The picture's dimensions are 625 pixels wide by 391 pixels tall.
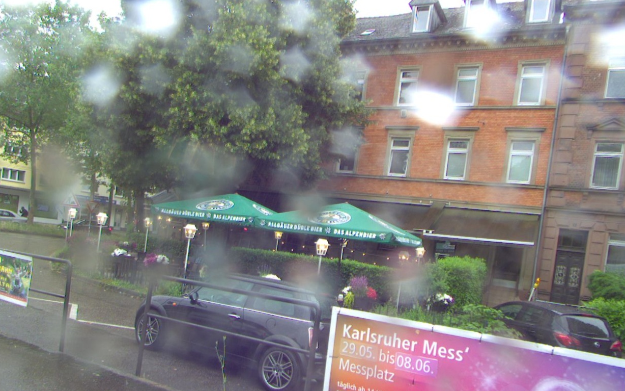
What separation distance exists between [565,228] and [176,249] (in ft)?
56.7

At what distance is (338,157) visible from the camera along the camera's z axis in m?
26.2

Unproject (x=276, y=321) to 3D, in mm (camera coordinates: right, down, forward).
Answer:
(-492, 1627, 6618)

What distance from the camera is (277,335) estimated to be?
21.0 feet

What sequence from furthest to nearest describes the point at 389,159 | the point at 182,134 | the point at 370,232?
the point at 389,159 > the point at 182,134 > the point at 370,232

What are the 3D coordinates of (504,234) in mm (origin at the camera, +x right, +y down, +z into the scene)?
(7876, 1603, 21433)

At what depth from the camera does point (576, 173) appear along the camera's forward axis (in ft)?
74.9

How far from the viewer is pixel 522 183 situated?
78.4ft

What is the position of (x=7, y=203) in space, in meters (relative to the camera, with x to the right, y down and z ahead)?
(-33.73, 0.71, 53.20)

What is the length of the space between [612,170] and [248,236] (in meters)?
18.0

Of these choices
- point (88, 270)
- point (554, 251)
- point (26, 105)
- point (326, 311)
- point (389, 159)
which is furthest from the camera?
point (26, 105)

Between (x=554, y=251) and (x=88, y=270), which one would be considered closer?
(x=88, y=270)

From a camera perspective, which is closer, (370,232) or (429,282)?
(429,282)

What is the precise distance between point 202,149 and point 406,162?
56.0ft

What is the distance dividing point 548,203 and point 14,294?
22.3 metres

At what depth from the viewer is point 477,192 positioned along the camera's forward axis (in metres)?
24.5

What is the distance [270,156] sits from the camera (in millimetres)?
19591

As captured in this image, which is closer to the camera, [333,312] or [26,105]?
[333,312]

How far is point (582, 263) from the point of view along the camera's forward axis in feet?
73.5

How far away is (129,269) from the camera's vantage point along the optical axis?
1637cm

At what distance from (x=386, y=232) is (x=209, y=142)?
26.9ft

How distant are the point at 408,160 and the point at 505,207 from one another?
5032 millimetres

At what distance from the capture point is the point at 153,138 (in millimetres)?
22057
